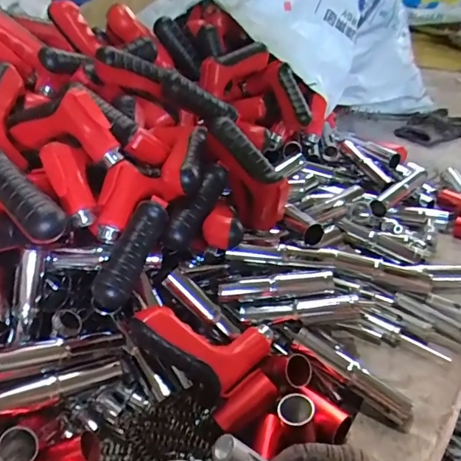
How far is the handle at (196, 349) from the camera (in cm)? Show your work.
Edges: (130, 323), (269, 354)
Actual size ≈ 13.3 cm
Size in the image = √((269 − 130)² + (354 − 323)²) = 142 px
Focal length ≈ 450 px
Distance from the camera = focal length × actual size ÷ size in the image = 450 × 13.3 ÷ 142 = 42.1 cm
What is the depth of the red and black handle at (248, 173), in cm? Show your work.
Edges: (221, 116), (270, 229)
Actual size ≈ 14.0 cm
Size in the image = √((270 − 221)² + (229 − 116)²) = 123 px
Distance from the camera = focal length × actual size ÷ size in the image = 450 × 14.0 ÷ 123 = 51.2 cm
